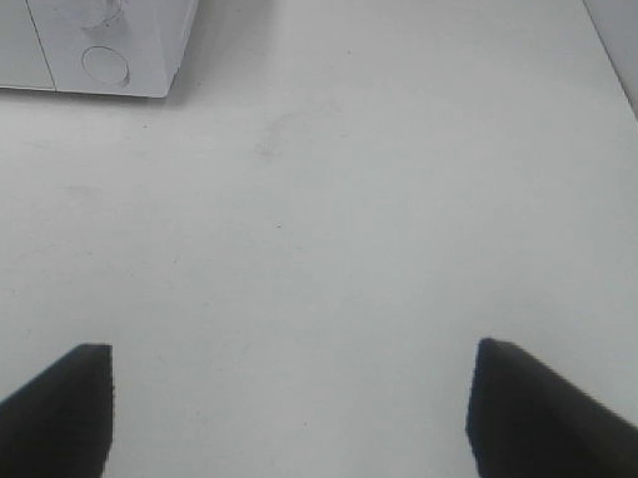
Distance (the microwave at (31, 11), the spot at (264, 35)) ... 8.6 inches.
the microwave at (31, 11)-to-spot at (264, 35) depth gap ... 5.8 inches.
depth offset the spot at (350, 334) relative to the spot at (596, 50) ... -8.3 inches.
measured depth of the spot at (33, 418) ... 3.4 inches.
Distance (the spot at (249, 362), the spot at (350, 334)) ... 2.6 inches.
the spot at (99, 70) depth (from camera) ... 19.2 inches.
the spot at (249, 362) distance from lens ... 15.2 inches.
